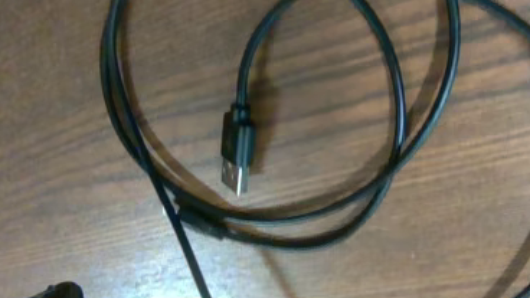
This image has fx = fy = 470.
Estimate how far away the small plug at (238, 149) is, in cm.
18.3
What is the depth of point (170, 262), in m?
0.21
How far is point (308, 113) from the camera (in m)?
0.17
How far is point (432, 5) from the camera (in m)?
0.15
